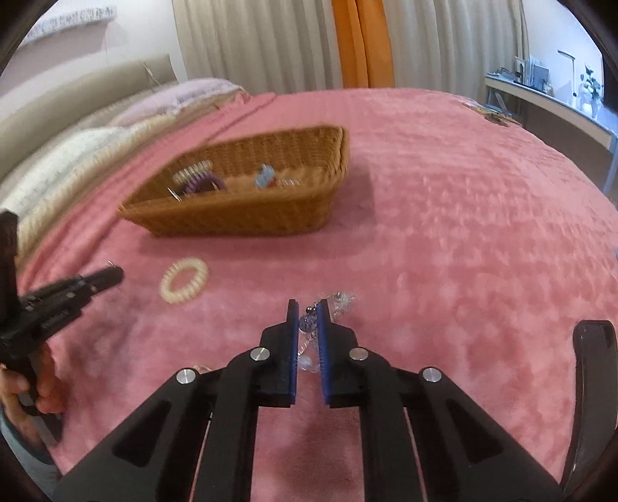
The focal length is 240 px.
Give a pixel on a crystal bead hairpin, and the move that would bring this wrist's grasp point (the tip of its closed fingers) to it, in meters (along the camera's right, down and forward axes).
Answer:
(342, 299), offset (0.023, -0.003, 0.033)

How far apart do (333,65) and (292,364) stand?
6.681 ft

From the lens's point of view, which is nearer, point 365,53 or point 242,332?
point 242,332

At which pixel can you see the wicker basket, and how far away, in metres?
(240, 220), 0.216 metres

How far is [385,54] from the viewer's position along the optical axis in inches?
51.56

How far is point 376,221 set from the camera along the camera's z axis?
0.221m

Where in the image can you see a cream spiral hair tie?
(167,290)

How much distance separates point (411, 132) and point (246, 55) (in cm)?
188.5

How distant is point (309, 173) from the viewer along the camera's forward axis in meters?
0.305

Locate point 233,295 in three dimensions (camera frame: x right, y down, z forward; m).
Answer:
(-0.060, 0.036, 0.182)

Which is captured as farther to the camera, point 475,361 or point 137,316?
point 137,316

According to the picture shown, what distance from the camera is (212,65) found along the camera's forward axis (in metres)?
1.514

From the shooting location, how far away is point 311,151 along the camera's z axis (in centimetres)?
31.1

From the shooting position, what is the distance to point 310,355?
13.7 centimetres

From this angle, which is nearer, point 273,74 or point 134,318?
point 134,318

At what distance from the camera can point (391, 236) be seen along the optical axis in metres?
0.202

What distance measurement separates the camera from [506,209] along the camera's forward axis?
20.4cm

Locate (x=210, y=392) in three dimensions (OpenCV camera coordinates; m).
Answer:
(-0.032, 0.046, 0.063)

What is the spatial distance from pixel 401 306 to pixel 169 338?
0.178 m

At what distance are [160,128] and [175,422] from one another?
89.4 cm
